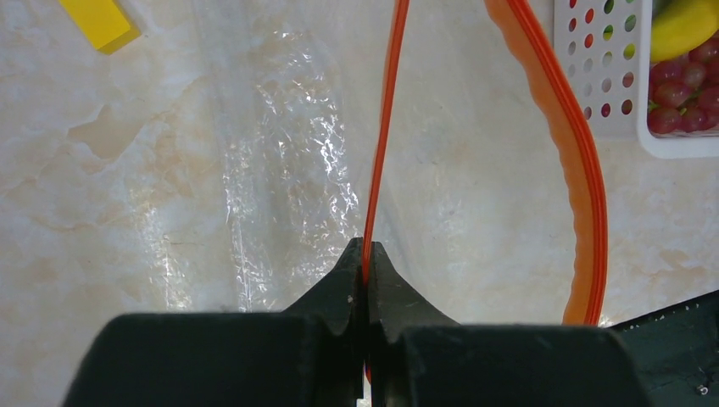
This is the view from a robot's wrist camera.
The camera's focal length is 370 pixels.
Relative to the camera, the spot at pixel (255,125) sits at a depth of 0.241 m.
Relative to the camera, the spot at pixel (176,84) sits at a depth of 0.230 m.
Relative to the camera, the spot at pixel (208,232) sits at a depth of 0.246 m.
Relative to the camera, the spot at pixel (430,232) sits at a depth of 0.272 m.
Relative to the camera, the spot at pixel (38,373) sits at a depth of 0.240 m.
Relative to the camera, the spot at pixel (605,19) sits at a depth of 0.210 m.
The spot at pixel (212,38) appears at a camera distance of 0.230 m.
